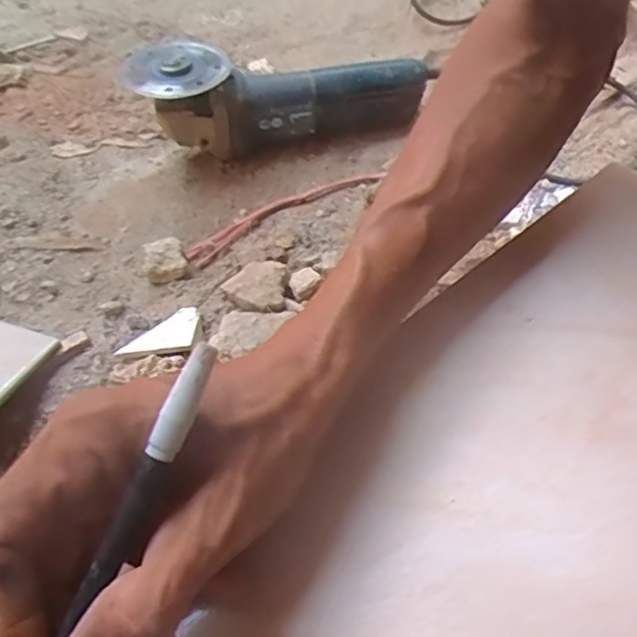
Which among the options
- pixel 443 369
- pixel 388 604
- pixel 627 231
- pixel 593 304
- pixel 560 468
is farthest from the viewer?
pixel 627 231

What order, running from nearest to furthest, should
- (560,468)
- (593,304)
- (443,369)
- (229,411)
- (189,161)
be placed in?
(229,411) < (560,468) < (443,369) < (593,304) < (189,161)

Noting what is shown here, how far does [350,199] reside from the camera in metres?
0.560

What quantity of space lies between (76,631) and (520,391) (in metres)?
0.216

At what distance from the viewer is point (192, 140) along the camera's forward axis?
1.895 ft

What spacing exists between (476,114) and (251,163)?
313 millimetres

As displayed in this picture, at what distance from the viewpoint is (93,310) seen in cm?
49.0

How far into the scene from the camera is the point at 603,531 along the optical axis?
253 mm

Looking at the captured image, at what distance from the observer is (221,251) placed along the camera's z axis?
1.685 ft

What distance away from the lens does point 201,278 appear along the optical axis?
49.5cm

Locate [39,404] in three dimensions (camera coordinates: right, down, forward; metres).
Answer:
(-0.200, 0.061, 0.435)

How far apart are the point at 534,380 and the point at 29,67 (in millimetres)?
731

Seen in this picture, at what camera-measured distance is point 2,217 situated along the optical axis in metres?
0.562

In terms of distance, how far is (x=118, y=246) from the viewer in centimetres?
53.0

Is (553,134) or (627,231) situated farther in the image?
(627,231)

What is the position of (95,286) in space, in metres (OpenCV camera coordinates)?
(-0.187, -0.026, 0.507)

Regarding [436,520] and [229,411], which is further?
[436,520]

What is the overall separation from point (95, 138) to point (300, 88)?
9.05 inches

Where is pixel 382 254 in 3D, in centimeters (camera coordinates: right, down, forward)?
(2.9, -2.9, 27.5)

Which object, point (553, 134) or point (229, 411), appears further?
point (553, 134)

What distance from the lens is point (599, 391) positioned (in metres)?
0.297

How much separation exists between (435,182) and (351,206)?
26.3cm

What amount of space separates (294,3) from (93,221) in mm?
450
